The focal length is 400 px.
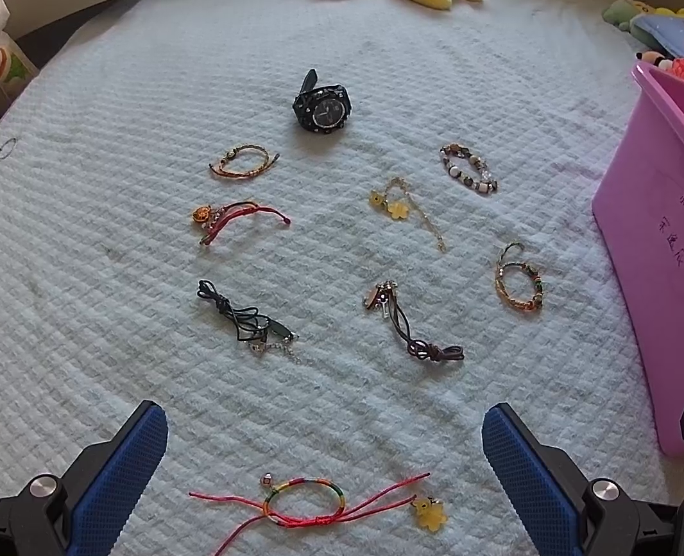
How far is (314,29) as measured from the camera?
0.61m

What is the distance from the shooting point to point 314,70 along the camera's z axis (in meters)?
0.51

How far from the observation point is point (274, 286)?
333mm

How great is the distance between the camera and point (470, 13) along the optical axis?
2.297 feet

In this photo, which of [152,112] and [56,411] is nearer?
[56,411]

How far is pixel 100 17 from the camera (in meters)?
0.74

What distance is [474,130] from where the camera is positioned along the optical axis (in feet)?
1.51

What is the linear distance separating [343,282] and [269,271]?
0.07m

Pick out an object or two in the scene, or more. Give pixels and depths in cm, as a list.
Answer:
- black watch [319,108]: 42.7 cm
- pale blue quilted bed [68,262]: 34.9 cm

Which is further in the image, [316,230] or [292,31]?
[292,31]

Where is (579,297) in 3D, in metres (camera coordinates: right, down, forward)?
(0.228, 0.016, 0.329)

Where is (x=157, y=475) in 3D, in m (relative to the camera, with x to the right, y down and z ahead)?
(-0.138, 0.148, 0.246)

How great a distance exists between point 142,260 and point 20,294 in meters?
0.16

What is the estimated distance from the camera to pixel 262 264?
344 millimetres

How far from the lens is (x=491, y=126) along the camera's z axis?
0.47 meters

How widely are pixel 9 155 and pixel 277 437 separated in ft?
2.06

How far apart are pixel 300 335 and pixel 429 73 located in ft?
1.48
